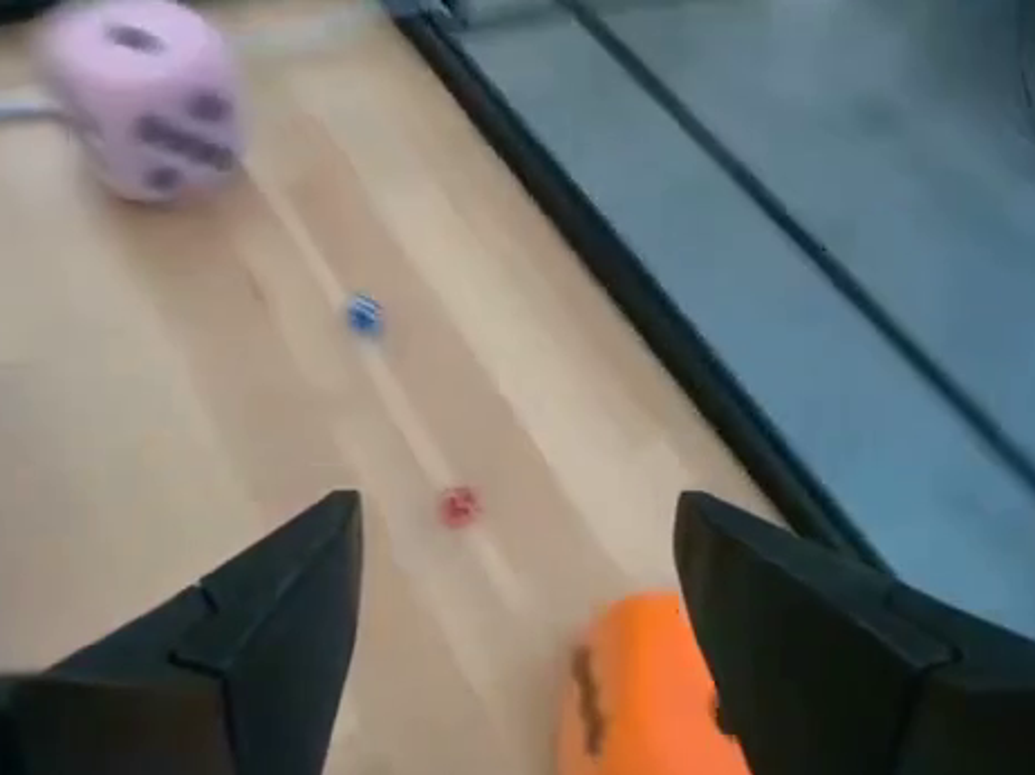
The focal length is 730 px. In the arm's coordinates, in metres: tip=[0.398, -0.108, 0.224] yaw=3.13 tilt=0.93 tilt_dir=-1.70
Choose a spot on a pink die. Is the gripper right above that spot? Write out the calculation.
Pink die: at (137, 66)
Where the gripper would land: (394, 742)
Offset right in the picture ≈ -0.156 m
Offset up in the picture ≈ 0.297 m
Picture right, in the arm's axes = (cos(yaw), sin(yaw)) = (cos(3.13), sin(3.13)) = (-1.000, 0.012)
Picture up, in the arm's axes = (-sin(yaw), cos(yaw)) = (-0.012, -1.000)
Move = offset right × picture right + offset up × picture up = -0.156 × (-1.000, 0.012) + 0.297 × (-0.012, -1.000) = (0.152, -0.299) m
Goal = tip + move = (0.398, -0.108) + (0.152, -0.299) = (0.550, -0.407) m
Distance to move = √(0.152² + (-0.299)²) = 0.335 m
Lined up (within 0.02 m)? 0.335 ≥ 0.02, so no
